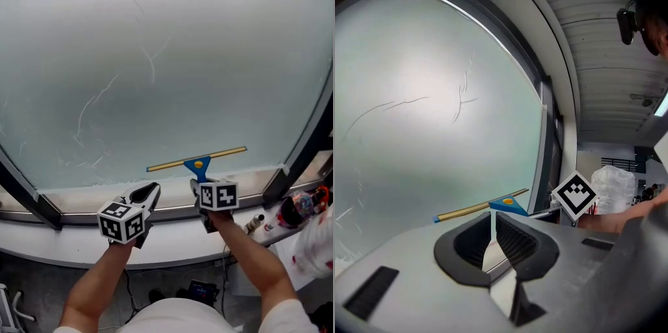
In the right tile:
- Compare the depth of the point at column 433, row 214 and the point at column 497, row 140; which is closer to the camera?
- The point at column 433, row 214
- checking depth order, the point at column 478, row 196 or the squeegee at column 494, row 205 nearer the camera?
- The squeegee at column 494, row 205
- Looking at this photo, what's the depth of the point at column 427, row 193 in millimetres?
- About 237 mm
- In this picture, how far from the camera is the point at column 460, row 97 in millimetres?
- About 284 mm
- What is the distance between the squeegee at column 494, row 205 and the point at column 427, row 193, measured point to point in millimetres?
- About 201 mm
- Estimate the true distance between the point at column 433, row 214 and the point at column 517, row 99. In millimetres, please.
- About 746 mm
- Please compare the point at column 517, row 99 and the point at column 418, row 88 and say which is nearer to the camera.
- The point at column 418, row 88
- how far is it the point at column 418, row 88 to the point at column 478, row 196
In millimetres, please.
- About 434 mm
